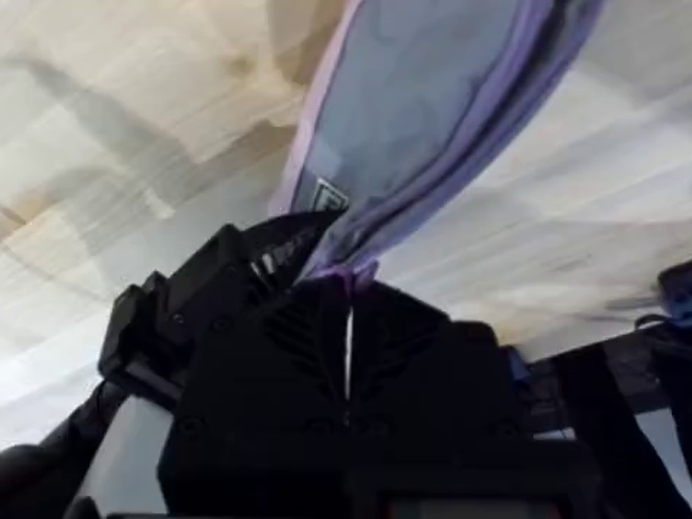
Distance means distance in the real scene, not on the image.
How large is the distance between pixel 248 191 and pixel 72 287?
0.576 ft

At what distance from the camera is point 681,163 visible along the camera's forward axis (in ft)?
1.077

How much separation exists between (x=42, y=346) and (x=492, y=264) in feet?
1.281

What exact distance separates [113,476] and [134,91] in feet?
0.637

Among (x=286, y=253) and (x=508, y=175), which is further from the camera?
(x=508, y=175)

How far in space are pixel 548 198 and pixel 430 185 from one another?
0.161m

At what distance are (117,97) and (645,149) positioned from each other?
0.309 meters

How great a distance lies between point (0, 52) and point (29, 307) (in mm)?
226

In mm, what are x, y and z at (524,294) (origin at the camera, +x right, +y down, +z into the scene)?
(142, 28, 423)

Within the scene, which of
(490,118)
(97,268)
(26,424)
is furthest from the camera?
(26,424)

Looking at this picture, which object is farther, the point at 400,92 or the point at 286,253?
the point at 286,253

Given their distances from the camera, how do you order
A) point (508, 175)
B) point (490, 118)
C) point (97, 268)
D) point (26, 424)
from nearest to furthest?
point (490, 118)
point (508, 175)
point (97, 268)
point (26, 424)

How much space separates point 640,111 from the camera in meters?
0.300

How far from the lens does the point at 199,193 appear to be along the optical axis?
1.114 ft

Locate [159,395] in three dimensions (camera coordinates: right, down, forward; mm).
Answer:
(-87, 64, 248)

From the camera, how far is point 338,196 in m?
0.266

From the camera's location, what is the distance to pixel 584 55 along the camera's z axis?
27.4 cm

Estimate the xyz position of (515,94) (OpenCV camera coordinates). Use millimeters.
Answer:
(62, -61, 194)

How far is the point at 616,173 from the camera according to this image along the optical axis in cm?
33.3

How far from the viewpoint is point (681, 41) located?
269 mm

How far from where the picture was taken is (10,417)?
1.834 ft

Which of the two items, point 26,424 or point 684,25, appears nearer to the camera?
point 684,25

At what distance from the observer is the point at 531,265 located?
0.398m
